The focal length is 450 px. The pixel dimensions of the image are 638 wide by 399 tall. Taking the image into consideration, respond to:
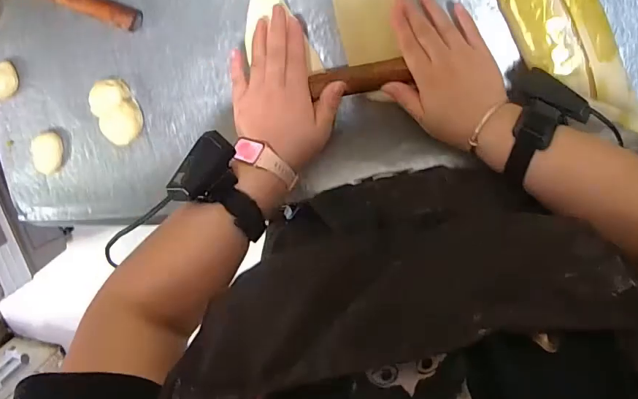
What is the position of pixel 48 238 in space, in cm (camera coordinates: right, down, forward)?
(-100.0, 17.8, 147.0)

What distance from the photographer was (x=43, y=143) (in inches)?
21.74

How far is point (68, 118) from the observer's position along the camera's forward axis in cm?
53.9

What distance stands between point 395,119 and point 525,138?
15.8cm

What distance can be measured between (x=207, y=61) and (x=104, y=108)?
146 millimetres

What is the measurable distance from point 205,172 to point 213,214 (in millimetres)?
39

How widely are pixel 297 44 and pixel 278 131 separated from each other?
88 mm

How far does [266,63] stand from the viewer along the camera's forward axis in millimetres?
425

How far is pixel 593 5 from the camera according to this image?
36.1 centimetres

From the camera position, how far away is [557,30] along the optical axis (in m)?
0.373

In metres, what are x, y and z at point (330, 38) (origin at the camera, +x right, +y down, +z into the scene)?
(0.012, -0.166, 0.445)

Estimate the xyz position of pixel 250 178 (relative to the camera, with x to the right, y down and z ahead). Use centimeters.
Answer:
(-6.4, -1.9, 41.5)

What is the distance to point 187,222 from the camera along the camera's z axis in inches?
15.07

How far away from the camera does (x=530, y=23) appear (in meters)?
0.384

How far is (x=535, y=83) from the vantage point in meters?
0.420

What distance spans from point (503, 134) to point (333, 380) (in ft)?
0.922

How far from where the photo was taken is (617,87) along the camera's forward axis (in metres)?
0.386
